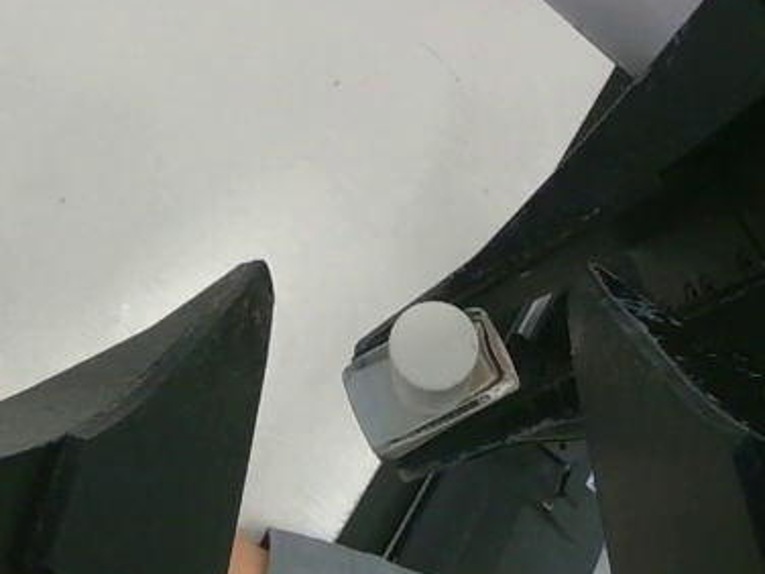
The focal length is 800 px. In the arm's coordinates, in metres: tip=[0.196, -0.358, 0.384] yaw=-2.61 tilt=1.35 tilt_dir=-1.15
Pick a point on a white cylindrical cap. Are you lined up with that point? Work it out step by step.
White cylindrical cap: pixel (434, 334)
Spot straight below the gripper: (150, 464)
Gap right in the image: about 0.007 m
Gap up in the image: about -0.008 m (as if seen from straight overhead; perspective puts the point's pixel above the landing spot)
Image right, in the arm's axes = (cos(yaw), sin(yaw)) = (cos(-2.61), sin(-2.61)) = (-0.862, -0.507)
Image up, in the arm's axes = (-sin(yaw), cos(yaw)) = (0.507, -0.862)
Move = gap right * image right + gap up * image up = 0.007 * (-0.862, -0.507) + (-0.008) * (0.507, -0.862) = (-0.010, 0.003) m
Goal = tip + move = (0.196, -0.358) + (-0.010, 0.003) = (0.186, -0.355) m
Length of the move = sqrt((-0.010)^2 + 0.003^2) = 0.010 m
Lined up (within 0.02 m)? 0.010 < 0.02, so yes
